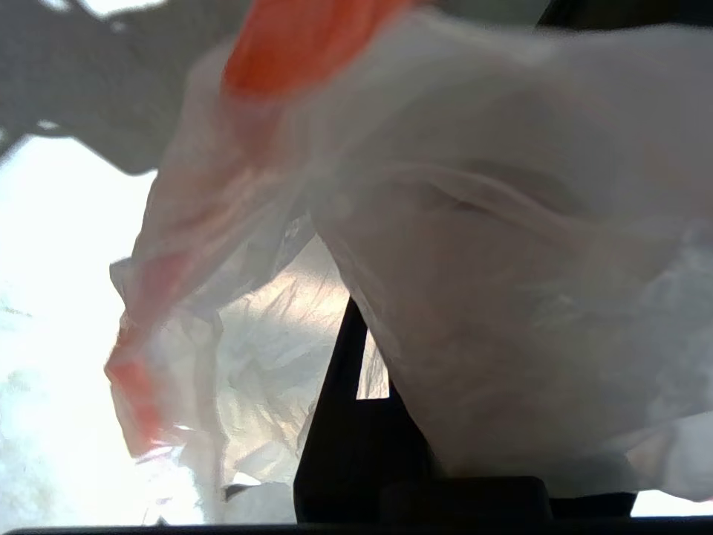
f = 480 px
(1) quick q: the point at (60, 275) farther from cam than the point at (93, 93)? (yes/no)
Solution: yes
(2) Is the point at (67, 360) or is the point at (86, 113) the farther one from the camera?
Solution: point at (67, 360)
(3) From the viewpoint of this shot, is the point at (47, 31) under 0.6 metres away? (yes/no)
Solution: yes
